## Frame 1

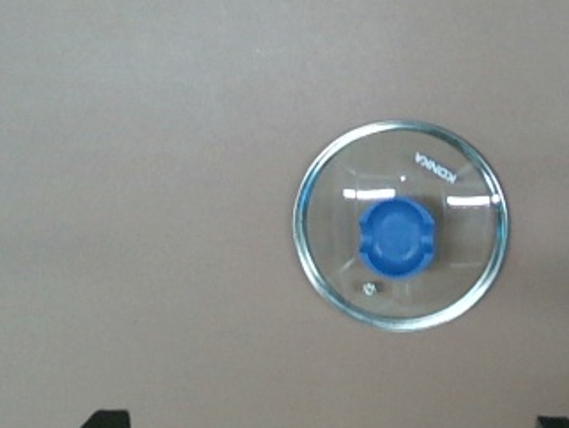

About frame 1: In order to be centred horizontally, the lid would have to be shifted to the left.
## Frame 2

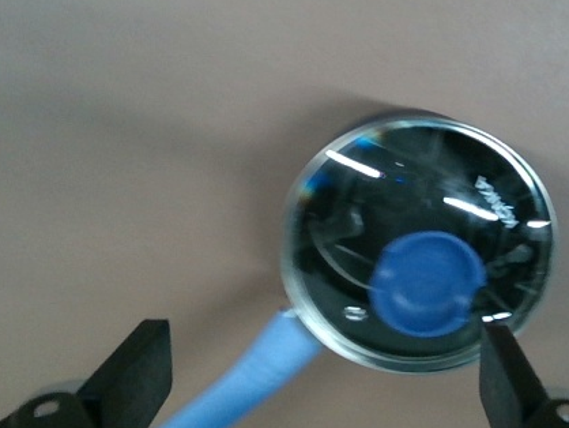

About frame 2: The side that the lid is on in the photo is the right.
